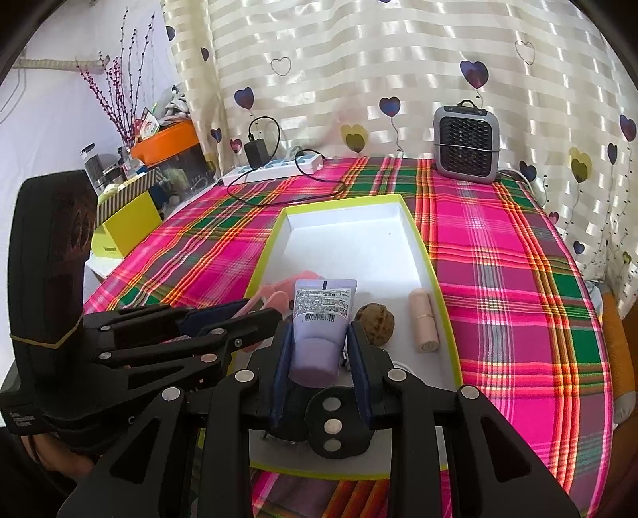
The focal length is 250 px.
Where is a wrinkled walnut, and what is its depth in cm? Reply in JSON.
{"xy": [376, 322], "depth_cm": 15.9}
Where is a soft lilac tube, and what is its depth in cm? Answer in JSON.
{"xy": [321, 323], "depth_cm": 11.3}
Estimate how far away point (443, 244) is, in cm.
24.6
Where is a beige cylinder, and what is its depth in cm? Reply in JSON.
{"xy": [424, 321], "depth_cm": 16.2}
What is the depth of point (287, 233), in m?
0.305
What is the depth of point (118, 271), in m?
0.380
